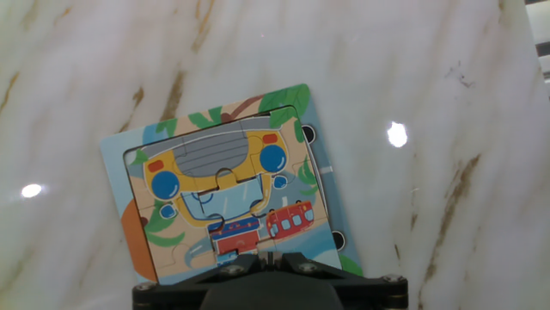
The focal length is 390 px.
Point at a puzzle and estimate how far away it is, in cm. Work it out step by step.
Pixel: (218, 176)
Endpoints: (126, 234), (333, 178)
Size in the image = √((333 − 126)² + (234 − 178)²) = 214 px
Real size ≈ 14.5 cm
Depth = focal length × real size / size in the image = 390 × 14.5 / 214 = 26.4 cm
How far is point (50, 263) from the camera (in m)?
0.258
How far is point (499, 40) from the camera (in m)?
0.283
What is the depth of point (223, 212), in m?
0.262
